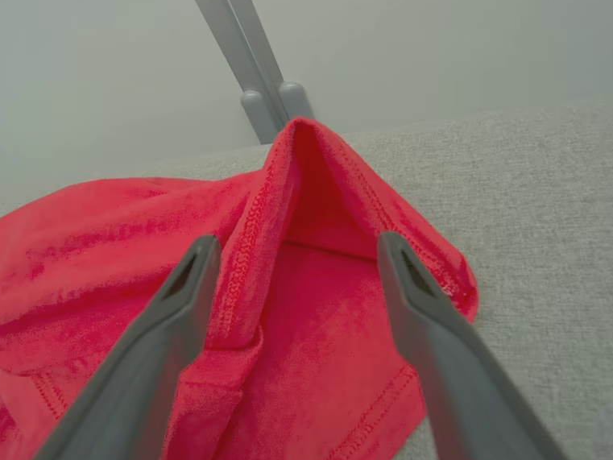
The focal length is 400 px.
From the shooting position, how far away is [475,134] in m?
0.261

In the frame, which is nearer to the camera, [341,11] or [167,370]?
[167,370]

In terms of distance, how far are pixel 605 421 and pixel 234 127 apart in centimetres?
64.3

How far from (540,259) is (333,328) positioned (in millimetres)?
101

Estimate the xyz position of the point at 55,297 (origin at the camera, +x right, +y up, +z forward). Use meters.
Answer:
(-0.135, -0.037, 0.206)

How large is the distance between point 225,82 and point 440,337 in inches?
24.25

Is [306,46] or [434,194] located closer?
[434,194]

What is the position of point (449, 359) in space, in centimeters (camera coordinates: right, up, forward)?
(2.6, -2.4, 7.4)

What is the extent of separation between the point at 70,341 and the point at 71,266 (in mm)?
44

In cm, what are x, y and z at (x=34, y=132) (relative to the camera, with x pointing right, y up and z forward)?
(-55.0, 19.7, 75.5)

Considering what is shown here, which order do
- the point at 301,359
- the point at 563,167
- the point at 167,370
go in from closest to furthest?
the point at 167,370
the point at 301,359
the point at 563,167

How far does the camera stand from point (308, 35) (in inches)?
21.16

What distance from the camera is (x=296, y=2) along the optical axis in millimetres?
502

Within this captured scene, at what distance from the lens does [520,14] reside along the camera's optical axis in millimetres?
482

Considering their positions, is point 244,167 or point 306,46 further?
point 306,46

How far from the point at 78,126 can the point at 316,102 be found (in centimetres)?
46.7

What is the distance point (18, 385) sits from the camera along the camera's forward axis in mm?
186

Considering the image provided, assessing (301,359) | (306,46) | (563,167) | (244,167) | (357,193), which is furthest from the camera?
(306,46)

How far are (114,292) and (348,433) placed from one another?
0.135 meters

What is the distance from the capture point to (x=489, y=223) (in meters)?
0.209

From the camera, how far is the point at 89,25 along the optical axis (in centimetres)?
55.9

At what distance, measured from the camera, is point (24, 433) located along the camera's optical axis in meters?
0.170

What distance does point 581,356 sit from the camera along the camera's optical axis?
0.160 meters
